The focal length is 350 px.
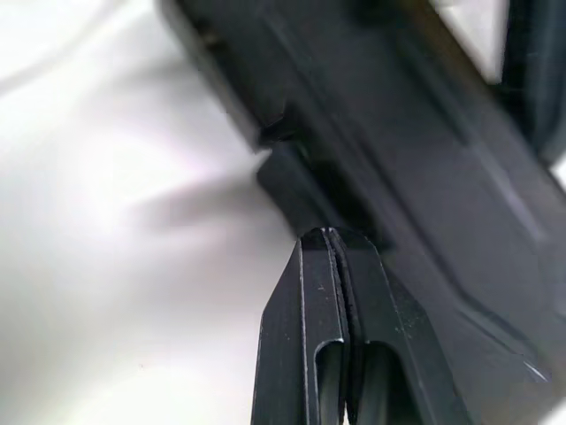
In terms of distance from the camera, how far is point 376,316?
0.202 feet

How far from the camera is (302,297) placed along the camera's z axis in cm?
6.6

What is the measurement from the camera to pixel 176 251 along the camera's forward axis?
129 millimetres

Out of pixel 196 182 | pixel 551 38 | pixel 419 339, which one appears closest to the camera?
pixel 419 339

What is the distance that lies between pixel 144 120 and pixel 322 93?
2.88 inches

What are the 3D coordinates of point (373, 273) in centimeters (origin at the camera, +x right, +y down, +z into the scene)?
(1.9, 1.2, 7.0)

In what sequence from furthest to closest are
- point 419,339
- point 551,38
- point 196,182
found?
point 196,182, point 551,38, point 419,339

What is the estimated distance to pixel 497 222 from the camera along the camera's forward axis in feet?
0.300

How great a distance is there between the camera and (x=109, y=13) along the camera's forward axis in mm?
135

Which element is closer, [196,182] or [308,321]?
[308,321]

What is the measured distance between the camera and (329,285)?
0.068 m

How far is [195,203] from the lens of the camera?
0.131 metres

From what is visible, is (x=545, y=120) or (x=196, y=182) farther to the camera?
(x=196, y=182)

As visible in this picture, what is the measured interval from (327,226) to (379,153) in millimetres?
25

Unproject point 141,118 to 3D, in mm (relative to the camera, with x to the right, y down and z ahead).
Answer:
(-53, -36, 133)

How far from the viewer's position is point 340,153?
95 mm

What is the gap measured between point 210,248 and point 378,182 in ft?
0.218

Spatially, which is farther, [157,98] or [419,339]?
[157,98]

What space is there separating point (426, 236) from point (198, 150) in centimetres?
8.6

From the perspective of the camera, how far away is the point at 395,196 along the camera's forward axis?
0.092 meters

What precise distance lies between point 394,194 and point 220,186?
0.214 feet

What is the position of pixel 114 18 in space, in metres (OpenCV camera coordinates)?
(-0.065, -0.076, 0.135)

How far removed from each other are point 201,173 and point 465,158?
8.8 cm
